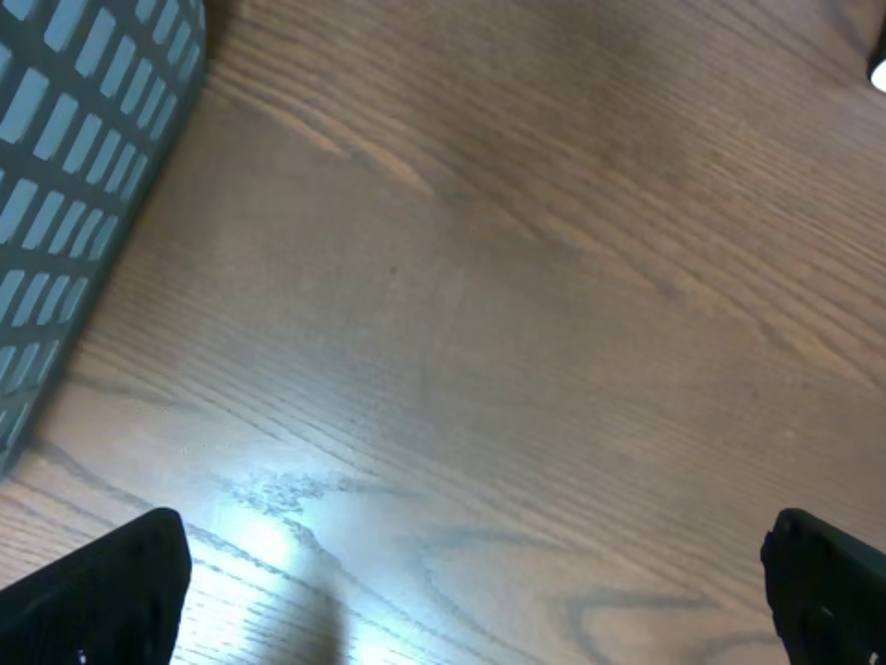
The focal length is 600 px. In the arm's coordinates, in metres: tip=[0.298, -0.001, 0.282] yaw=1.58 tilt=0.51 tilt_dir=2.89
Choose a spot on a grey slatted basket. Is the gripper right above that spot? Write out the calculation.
Grey slatted basket: pixel (37, 91)
Going straight down, the gripper lands at: (402, 401)
Gap right in the image ~ -0.137 m
Gap up in the image ~ 0.124 m
Image right, in the arm's axes = (cos(yaw), sin(yaw)) = (cos(1.58), sin(1.58)) = (-0.009, 1.000)
Image up, in the arm's axes = (-sin(yaw), cos(yaw)) = (-1.000, -0.009)
Move = gap right * image right + gap up * image up = -0.137 * (-0.009, 1.000) + 0.124 * (-1.000, -0.009) = (-0.123, -0.138) m
New position = tip + move = (0.298, -0.001) + (-0.123, -0.138) = (0.175, -0.139) m
Length of the move = sqrt((-0.123)**2 + (-0.138)**2) = 0.185 m
Lined up (within 0.02 m)? 0.185 >= 0.02, so no
